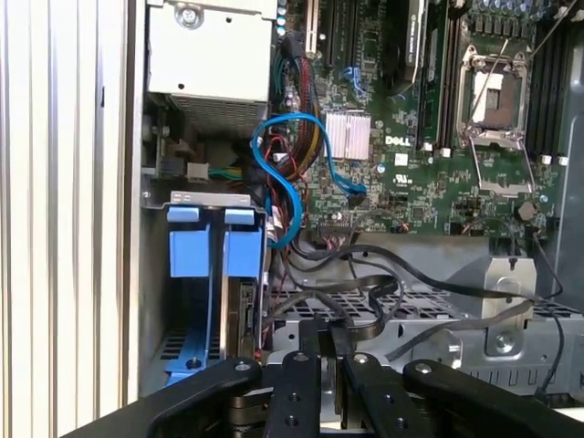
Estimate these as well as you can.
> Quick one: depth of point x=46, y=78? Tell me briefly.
Somewhere near 321 mm.
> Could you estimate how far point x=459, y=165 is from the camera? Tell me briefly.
It's roughly 373 mm from the lens.
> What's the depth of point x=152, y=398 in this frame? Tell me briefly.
I'd say 90 mm.
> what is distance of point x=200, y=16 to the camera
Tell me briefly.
Roughly 184 mm from the viewpoint.
